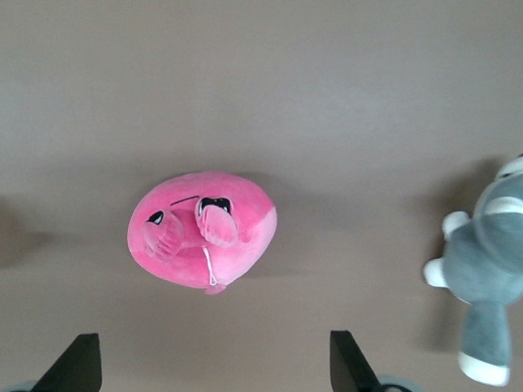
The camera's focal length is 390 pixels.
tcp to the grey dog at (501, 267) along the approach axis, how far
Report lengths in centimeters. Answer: 27.7
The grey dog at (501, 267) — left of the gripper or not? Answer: no
